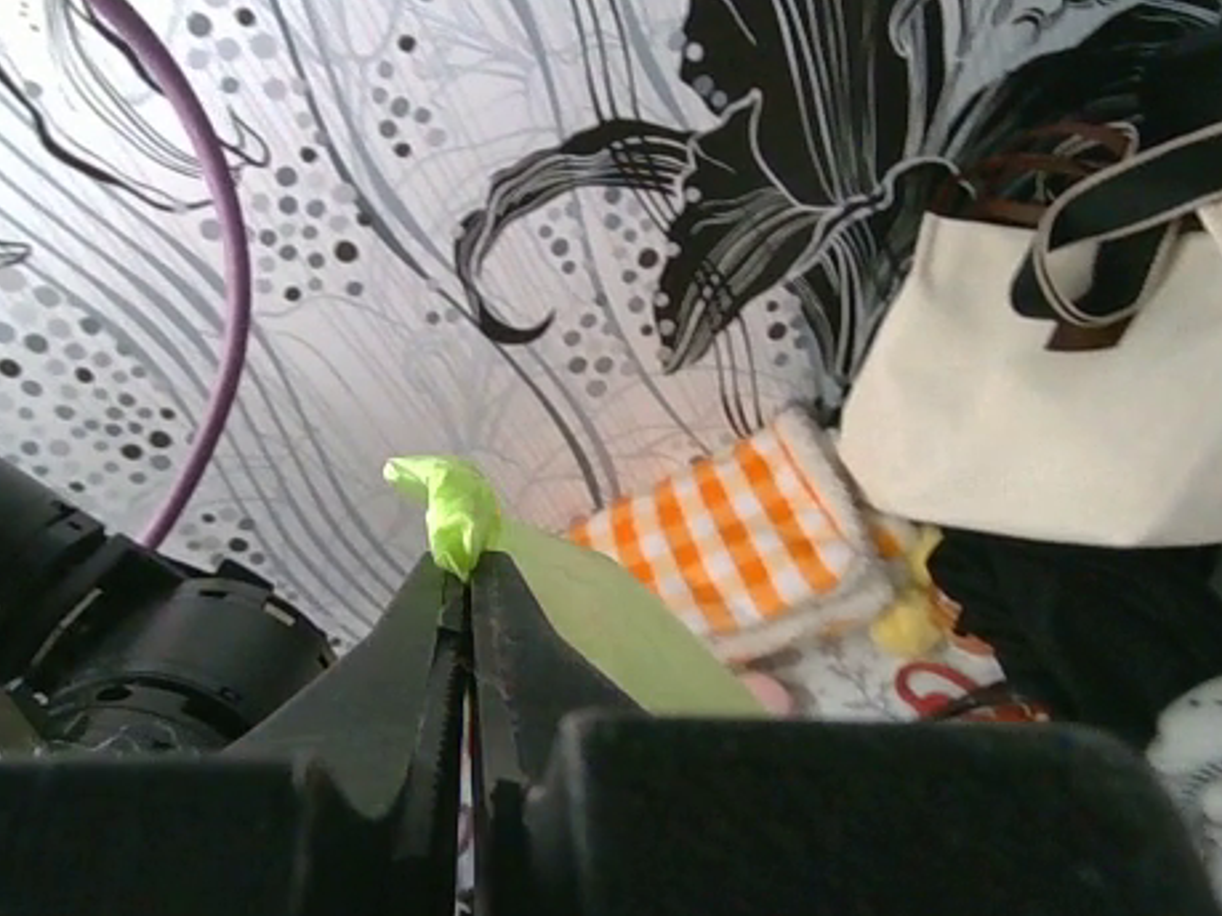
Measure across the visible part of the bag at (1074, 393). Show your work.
Actual size ~ 20.7 cm
Endpoints: (1074, 187), (1074, 541)
Size in pixels = 541 - 187 = 354 px
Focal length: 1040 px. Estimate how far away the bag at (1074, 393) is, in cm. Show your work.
Distance = focal length * actual size / size in pixels = 1040 * 20.7 / 354 = 60.8 cm
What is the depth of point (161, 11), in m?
0.562
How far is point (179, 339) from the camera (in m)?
0.693
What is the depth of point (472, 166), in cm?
65.5
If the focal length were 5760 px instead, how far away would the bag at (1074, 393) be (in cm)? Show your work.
Distance = focal length * actual size / size in pixels = 5760 * 20.7 / 354 = 336.8 cm
